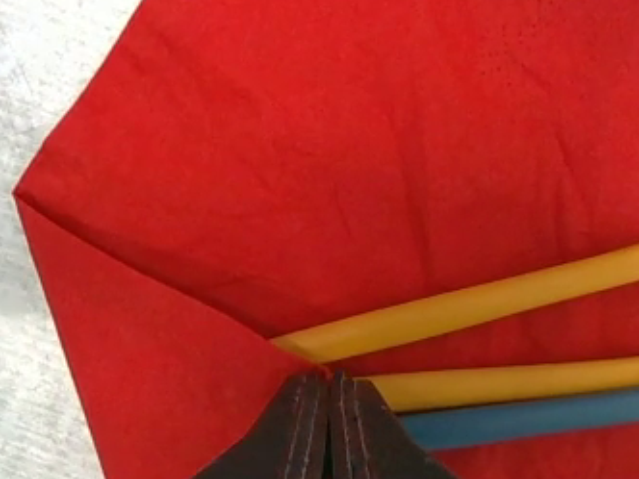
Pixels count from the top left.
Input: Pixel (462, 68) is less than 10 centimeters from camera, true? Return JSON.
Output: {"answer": false}
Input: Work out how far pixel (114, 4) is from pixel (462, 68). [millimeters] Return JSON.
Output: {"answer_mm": 75}
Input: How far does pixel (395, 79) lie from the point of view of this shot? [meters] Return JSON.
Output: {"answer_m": 0.164}
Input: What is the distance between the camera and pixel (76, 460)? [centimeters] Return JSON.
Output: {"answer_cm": 17.4}
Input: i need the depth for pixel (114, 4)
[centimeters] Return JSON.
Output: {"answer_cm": 16.4}
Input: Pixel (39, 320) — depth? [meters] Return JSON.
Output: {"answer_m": 0.171}
